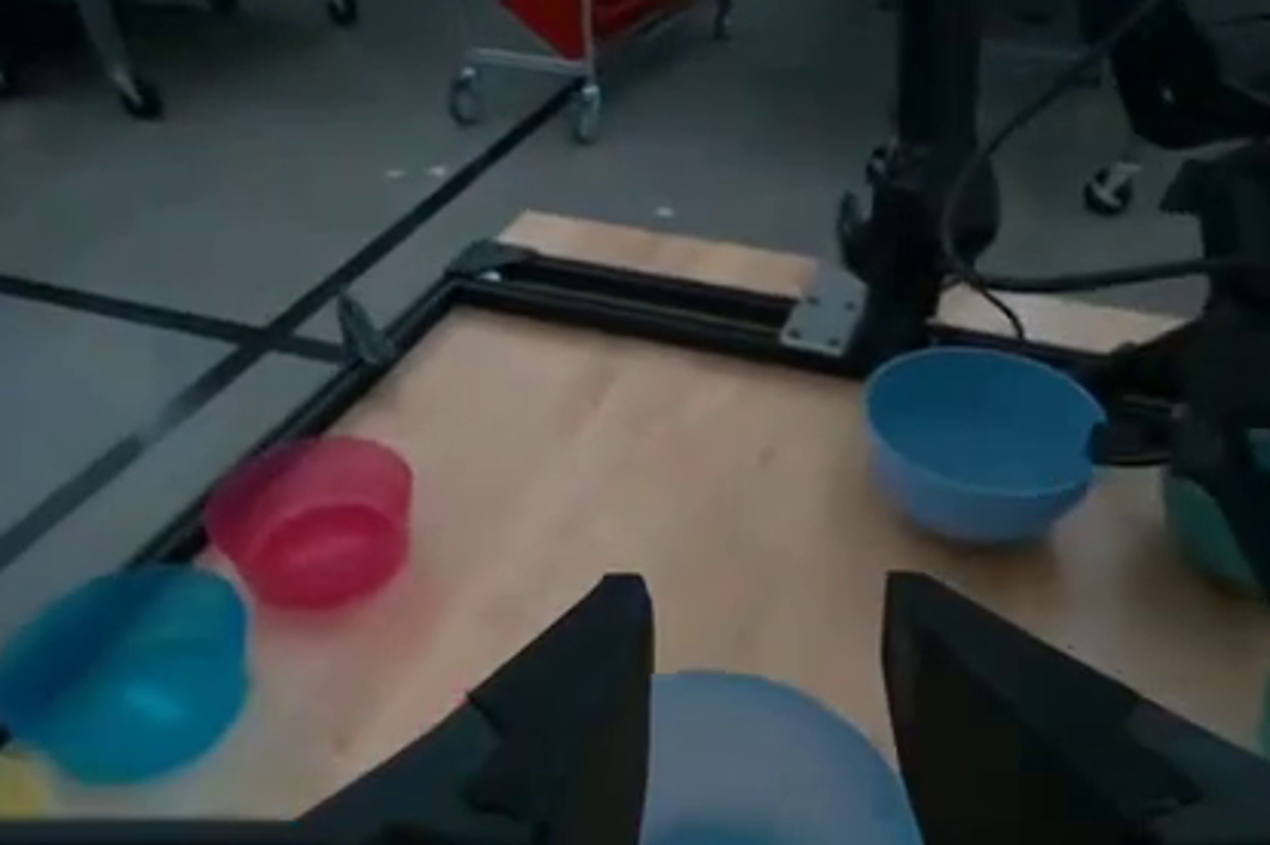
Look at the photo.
Operator: If this photo were printed and then turned round through a full circle, which side would the pink bowl at [313, 503] be on, left or right?
Robot: left
Operator: If the image were rotated by four quarter turns, would the pink bowl at [313, 503] sit on the right or left?
Robot: left
